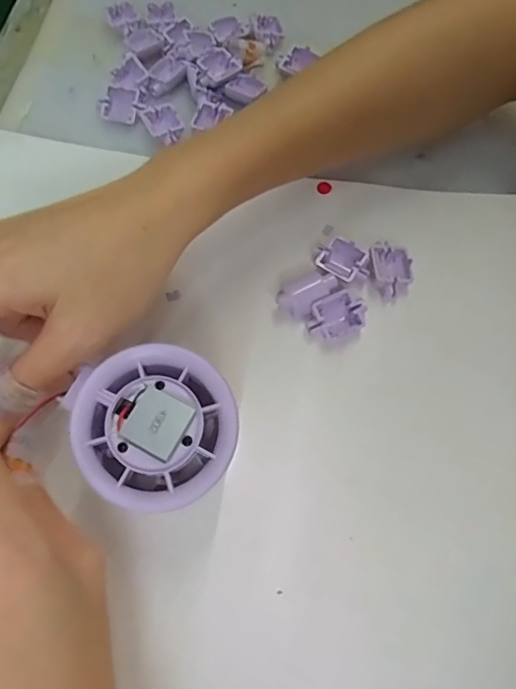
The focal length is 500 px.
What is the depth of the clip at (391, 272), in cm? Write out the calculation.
Edge pixels: (387, 243), (387, 302)
Real size: about 2.9 cm
Size in pixels = 302 - 243 = 59 px
Distance from the camera = focal length * real size / size in pixels = 500 * 2.9 / 59 = 24.6 cm
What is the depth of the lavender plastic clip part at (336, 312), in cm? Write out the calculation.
Edge pixels: (306, 323), (364, 323)
Real size: about 2.8 cm
Size in pixels = 364 - 306 = 58 px
Distance from the camera = focal length * real size / size in pixels = 500 * 2.8 / 58 = 24.1 cm
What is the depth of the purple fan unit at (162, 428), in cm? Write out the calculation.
Edge pixels: (69, 428), (238, 428)
Real size: about 6.1 cm
Size in pixels = 238 - 69 = 169 px
Distance from the camera = focal length * real size / size in pixels = 500 * 6.1 / 169 = 18.0 cm
